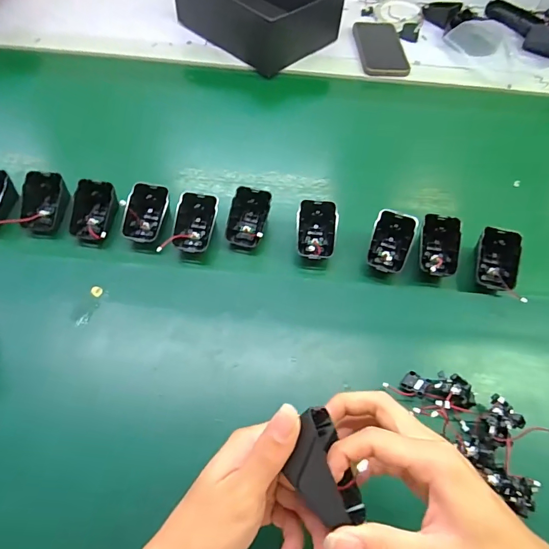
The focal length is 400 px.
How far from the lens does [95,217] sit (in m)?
0.471

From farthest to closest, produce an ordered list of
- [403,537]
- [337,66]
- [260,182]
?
1. [337,66]
2. [260,182]
3. [403,537]

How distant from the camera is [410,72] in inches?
26.65

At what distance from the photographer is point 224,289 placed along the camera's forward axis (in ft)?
1.489

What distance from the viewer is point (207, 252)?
476 mm

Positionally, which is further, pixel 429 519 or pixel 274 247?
pixel 274 247

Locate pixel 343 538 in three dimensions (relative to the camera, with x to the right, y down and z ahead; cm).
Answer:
(3.6, 13.9, 21.3)

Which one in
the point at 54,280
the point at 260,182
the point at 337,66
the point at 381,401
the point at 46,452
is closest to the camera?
the point at 381,401

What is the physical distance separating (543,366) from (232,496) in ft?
1.120

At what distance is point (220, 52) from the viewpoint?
689mm

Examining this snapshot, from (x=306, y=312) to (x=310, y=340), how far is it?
0.038 meters

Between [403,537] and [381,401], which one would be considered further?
[381,401]

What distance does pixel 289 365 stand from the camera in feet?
1.297

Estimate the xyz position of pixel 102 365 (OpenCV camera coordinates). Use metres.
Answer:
(-0.170, 0.090, 0.397)

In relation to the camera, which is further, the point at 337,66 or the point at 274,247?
the point at 337,66

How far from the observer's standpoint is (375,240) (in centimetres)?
46.4

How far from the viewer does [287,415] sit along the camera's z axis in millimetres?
238

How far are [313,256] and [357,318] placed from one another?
0.276ft

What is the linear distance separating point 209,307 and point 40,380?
6.95 inches

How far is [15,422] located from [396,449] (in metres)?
0.347

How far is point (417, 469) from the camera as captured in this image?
0.234m

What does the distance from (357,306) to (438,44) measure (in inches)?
21.77

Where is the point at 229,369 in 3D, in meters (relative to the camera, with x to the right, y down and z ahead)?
(-0.044, 0.093, 0.394)
